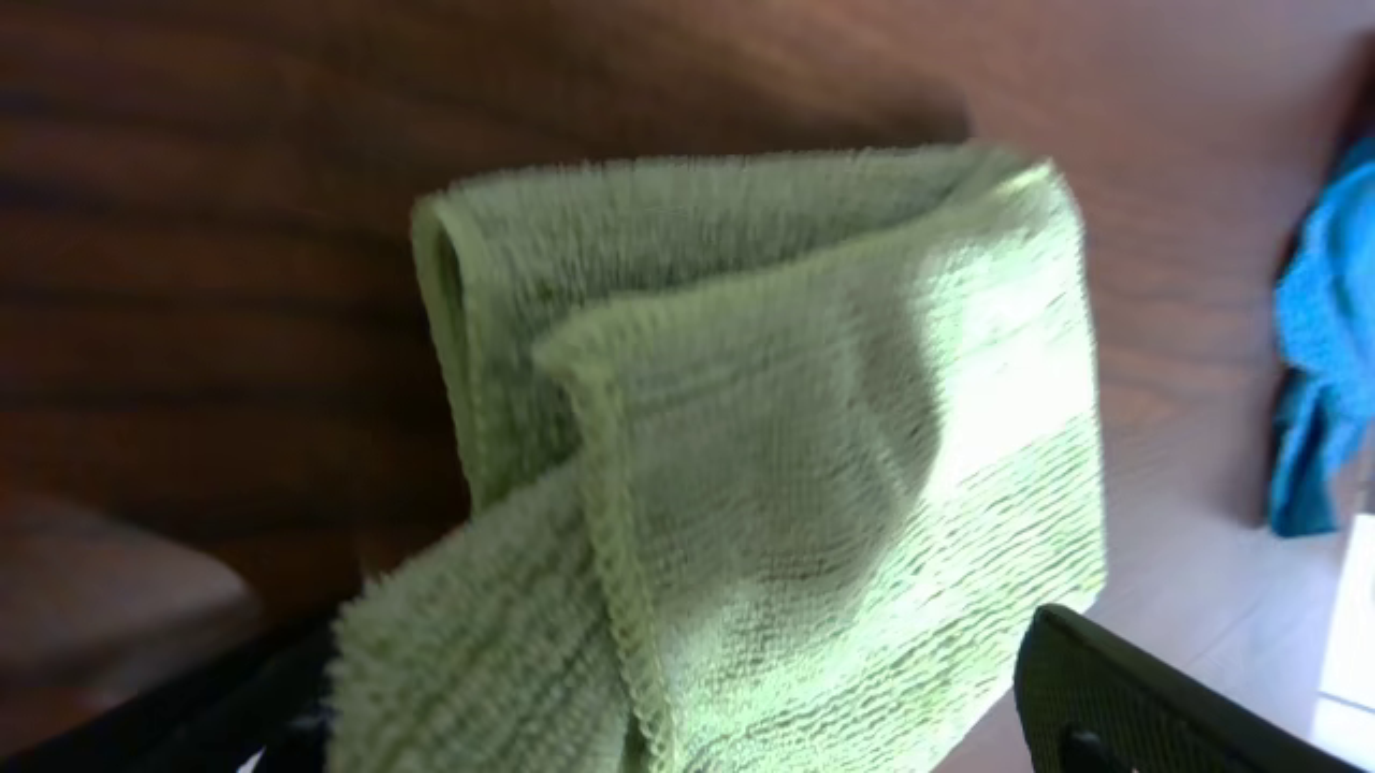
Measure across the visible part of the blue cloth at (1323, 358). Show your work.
Real span ≈ 22.2 cm
Endpoints: (1319, 530), (1329, 182)
Span in pixels = sqrt((1329 - 1319)^2 + (530 - 182)^2) = 348 px
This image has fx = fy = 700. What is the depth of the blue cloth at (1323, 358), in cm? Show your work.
Depth = focal length * real span / span in pixels = 700 * 22.2 / 348 = 44.7 cm
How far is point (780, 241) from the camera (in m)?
0.105
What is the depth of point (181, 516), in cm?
8.5
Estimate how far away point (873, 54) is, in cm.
15.3
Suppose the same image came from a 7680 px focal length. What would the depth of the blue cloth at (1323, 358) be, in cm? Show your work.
Depth = focal length * real span / span in pixels = 7680 * 22.2 / 348 = 489.9 cm
